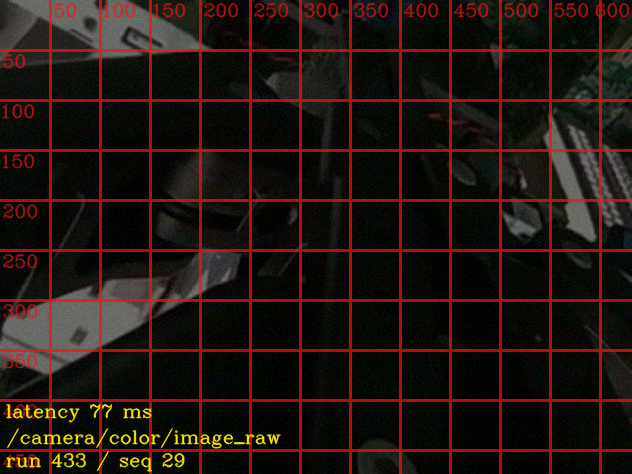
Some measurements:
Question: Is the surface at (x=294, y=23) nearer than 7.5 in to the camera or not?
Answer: no

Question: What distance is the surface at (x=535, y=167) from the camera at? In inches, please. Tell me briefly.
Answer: The range from the camera to the surface at (x=535, y=167) is 13.0 in.

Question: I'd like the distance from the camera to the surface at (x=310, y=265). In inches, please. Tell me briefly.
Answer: Along the camera's viewing axis, the surface at (x=310, y=265) is 3.6 in out.

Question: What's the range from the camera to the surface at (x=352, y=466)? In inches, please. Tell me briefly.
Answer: The estimated depth of the surface at (x=352, y=466) from the camera is 2.6 in.

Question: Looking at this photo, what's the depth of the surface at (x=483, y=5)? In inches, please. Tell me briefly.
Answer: From the viewpoint of this photo, the surface at (x=483, y=5) is 14.9 in away.

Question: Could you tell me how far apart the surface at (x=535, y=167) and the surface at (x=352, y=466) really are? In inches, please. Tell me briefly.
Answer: The 3D distance between the surface at (x=535, y=167) and the surface at (x=352, y=466) comes to 11.1 in.

